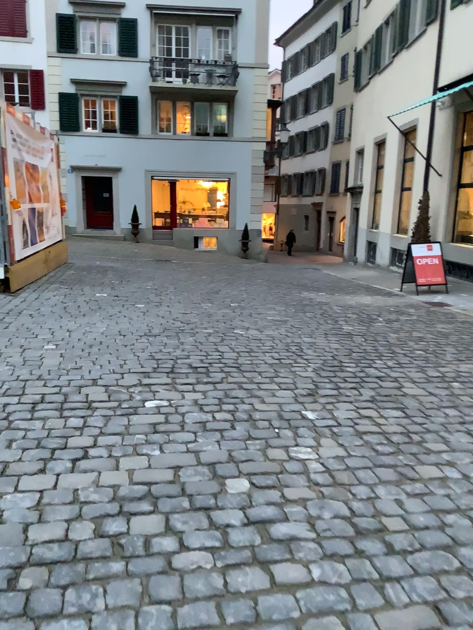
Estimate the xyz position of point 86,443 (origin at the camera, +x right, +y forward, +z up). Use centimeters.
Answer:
(-80, 280, -72)

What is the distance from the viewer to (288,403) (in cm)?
355

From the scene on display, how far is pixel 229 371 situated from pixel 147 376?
0.65 m

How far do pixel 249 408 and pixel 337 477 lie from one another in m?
0.97

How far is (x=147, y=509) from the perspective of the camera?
2225mm

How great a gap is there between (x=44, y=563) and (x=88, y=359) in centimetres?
244

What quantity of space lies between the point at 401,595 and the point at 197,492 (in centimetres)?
96

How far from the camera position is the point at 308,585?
1.81m

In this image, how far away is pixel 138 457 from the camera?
2676mm

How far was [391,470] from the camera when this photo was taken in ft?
8.77

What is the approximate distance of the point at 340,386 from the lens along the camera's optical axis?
396cm

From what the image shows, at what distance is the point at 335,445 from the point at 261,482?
2.05ft

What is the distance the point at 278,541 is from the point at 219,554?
9.7 inches

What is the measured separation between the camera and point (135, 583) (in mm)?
1792

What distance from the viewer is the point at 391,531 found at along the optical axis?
2.15m

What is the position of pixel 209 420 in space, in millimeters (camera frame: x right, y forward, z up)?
(-160, 3203, -694)

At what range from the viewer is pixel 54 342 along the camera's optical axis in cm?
462

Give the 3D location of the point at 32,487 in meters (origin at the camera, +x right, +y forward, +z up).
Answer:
(-0.92, 2.35, -0.81)
